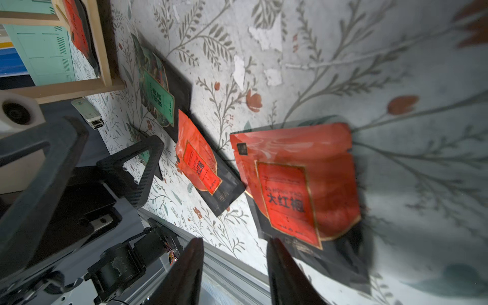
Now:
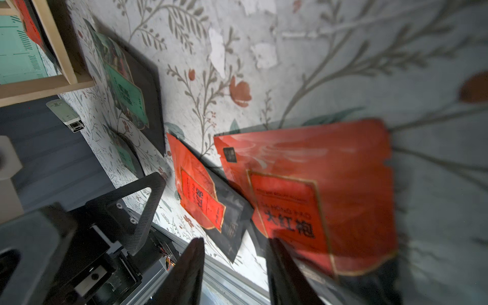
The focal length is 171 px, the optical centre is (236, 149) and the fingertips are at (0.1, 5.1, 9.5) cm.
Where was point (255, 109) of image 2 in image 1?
[264, 114]
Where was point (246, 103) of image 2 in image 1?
[258, 109]
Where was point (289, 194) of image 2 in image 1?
[286, 177]
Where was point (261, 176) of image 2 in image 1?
[266, 165]
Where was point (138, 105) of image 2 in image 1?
[168, 108]
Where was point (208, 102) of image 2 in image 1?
[228, 107]
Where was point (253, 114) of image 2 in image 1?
[262, 117]
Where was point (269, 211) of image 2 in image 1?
[271, 193]
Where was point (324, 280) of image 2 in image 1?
[311, 251]
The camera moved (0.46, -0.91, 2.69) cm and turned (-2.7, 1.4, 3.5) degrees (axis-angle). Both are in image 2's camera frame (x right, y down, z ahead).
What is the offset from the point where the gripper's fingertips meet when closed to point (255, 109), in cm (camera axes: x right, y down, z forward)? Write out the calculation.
In image 1: (264, 114)
Lens distortion: small
With the camera's turn undone = (264, 114) rotated by (2.7, -1.4, -3.5) degrees = (258, 104)
Shift in y = 104 - 109 = -5 px, too small to triangulate
Depth by eye ≈ 7.6 cm
Right of the camera ≈ 0.8 cm
Down from the camera ≈ -1.6 cm
From the fingertips = (right, down, depth) - fingertips = (0.8, -1.6, 7.6) - (0.1, 5.1, 9.5) = (0.7, -6.7, -1.9) cm
Between the fingers? no
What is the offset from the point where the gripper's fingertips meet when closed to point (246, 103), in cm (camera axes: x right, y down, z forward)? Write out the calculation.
In image 1: (258, 109)
Lens distortion: small
With the camera's turn undone = (258, 109) rotated by (2.7, -1.4, -3.5) degrees = (251, 99)
Shift in x = 251 - 246 = 5 px, too small to triangulate
Depth by eye ≈ 7.7 cm
Right of the camera ≈ 0.4 cm
Down from the camera ≈ -1.9 cm
From the fingertips = (right, down, depth) - fingertips = (0.4, -1.9, 7.7) - (0.1, 5.1, 9.5) = (0.3, -7.0, -1.8) cm
Between the fingers? no
